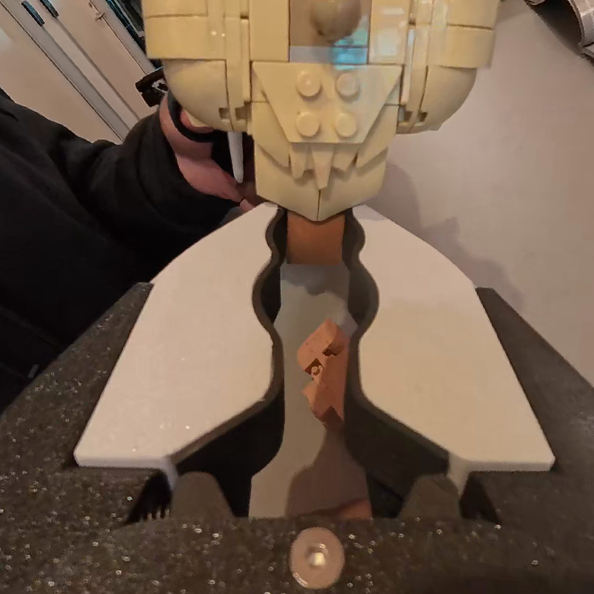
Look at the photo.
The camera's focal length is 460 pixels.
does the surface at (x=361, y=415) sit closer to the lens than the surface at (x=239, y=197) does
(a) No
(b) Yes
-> b
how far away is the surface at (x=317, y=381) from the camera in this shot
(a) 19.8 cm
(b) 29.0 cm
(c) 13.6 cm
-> a
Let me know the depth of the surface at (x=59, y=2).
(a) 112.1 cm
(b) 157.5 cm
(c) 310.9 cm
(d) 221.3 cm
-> c
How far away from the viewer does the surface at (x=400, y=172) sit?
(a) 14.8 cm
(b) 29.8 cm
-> b
